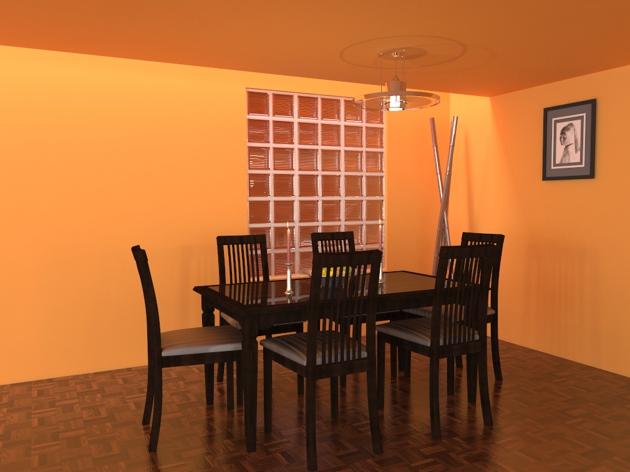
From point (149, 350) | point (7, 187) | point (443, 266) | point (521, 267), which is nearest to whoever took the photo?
point (443, 266)

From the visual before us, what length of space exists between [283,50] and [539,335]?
7.94 ft

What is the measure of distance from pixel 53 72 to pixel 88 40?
69 cm

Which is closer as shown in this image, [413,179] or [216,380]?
[216,380]

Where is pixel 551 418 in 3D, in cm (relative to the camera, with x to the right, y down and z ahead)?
(106, 82, 249)

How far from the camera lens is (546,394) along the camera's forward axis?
2792 millimetres

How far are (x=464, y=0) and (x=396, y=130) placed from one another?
2058 millimetres

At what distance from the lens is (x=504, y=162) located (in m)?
3.82

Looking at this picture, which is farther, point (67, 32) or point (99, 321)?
point (99, 321)

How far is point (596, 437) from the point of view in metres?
2.29

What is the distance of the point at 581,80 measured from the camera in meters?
3.27

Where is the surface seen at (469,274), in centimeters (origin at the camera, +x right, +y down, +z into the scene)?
(65, 16, 232)

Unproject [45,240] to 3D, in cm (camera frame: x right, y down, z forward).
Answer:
(-149, 2, 307)

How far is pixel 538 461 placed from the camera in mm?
2080

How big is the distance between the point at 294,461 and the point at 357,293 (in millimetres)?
680

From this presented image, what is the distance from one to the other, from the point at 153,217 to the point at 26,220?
2.22 ft

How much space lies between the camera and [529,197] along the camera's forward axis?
3633 millimetres

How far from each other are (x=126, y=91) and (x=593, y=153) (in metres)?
2.73

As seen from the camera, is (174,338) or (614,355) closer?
(174,338)

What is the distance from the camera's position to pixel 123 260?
10.7 ft

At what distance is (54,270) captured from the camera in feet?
10.1

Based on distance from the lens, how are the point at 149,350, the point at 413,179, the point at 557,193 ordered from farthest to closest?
1. the point at 413,179
2. the point at 557,193
3. the point at 149,350

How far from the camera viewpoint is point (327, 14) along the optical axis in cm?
216
